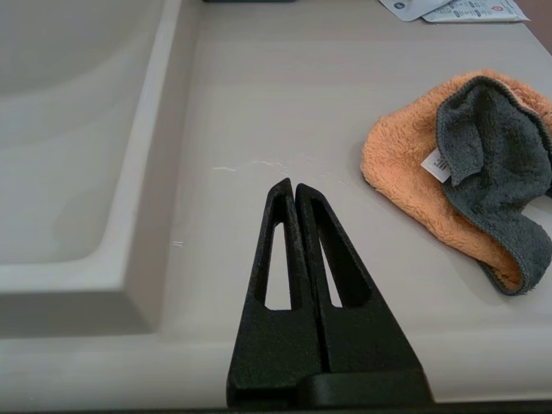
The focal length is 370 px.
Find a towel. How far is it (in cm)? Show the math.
Pixel: (518, 158)
Opposite edges: (437, 237), (549, 102)
Span in pixels = sqrt((549 - 437)^2 + (237 - 102)^2) = 175 px
Physical span: about 12.2 cm
Distance = focal length * physical span / span in pixels = 370 * 12.2 / 175 = 25.8 cm
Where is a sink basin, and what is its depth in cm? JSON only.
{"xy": [32, 75], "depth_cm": 38.3}
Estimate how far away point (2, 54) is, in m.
0.373
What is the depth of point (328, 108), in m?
0.310
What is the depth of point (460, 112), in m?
0.242
